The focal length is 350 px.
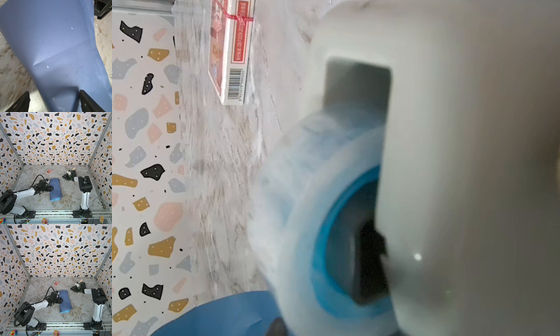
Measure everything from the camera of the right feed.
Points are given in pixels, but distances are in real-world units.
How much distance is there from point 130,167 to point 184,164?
0.464 ft

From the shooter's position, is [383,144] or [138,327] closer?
[383,144]

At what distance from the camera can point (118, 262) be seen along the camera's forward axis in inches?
27.54

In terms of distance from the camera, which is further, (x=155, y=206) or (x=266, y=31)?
(x=155, y=206)

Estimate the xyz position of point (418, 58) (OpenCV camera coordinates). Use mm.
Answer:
(12, -16, 52)

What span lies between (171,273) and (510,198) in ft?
2.684

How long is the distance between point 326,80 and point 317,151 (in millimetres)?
18

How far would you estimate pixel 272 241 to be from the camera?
66 mm

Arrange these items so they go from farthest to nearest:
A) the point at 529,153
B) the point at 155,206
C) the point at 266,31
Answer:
the point at 155,206, the point at 266,31, the point at 529,153

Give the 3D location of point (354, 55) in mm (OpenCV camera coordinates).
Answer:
(3, -21, 66)

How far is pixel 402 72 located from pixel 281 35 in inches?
6.99

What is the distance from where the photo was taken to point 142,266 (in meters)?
0.721

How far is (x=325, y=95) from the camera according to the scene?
0.076 m

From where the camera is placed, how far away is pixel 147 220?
0.719 m

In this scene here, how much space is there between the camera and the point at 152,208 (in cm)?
72.0

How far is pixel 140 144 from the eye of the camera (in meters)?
0.698

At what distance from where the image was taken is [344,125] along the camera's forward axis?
0.067m

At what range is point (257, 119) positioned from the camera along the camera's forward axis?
10.53 inches

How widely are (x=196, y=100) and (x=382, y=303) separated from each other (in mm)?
479

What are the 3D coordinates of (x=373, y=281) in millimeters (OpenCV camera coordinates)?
(7, 21, 72)

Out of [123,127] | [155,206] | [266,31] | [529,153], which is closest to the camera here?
[529,153]

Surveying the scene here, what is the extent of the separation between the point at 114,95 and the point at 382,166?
2.512 feet

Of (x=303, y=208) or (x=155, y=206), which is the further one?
(x=155, y=206)
